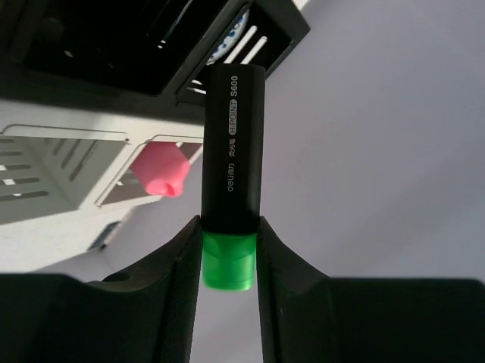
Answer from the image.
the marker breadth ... 0.026 metres.
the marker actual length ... 0.098 metres.
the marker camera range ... 0.123 metres.
